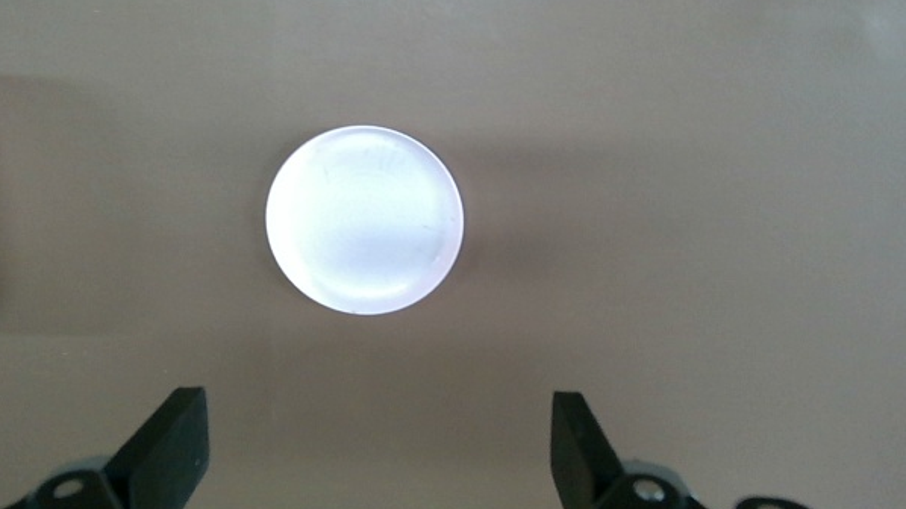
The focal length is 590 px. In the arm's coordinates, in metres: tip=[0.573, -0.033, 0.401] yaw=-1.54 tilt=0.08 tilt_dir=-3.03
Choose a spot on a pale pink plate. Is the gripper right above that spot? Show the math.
Pale pink plate: at (364, 220)
Going straight down, the gripper lands at: (406, 171)
Gap right in the picture ≈ -0.041 m
Gap up in the picture ≈ -0.047 m
Picture right, in the arm's axes = (cos(yaw), sin(yaw)) = (cos(-1.54), sin(-1.54)) = (0.031, -1.000)
Picture up, in the arm's axes = (-sin(yaw), cos(yaw)) = (1.000, 0.031)
Move = gap right × picture right + gap up × picture up = -0.041 × (0.031, -1.000) + (-0.047) × (1.000, 0.031) = (-0.048, 0.040) m
Goal = tip + move = (0.573, -0.033) + (-0.048, 0.040) = (0.525, 0.007) m
Distance to move = √((-0.048)² + 0.040²) = 0.062 m
Lined up (within 0.02 m)? 0.062 ≥ 0.02, so no
